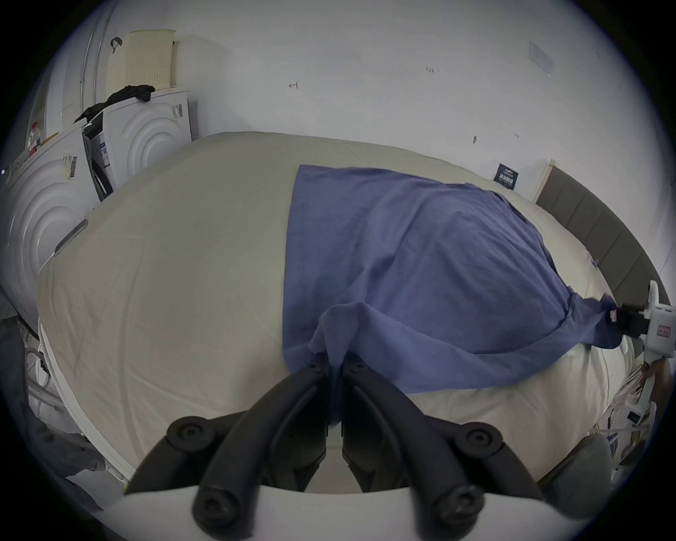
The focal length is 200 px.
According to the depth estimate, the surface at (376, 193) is 34.2 centimetres from the camera.
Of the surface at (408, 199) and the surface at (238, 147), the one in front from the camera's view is the surface at (408, 199).
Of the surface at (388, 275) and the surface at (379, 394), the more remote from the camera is the surface at (388, 275).
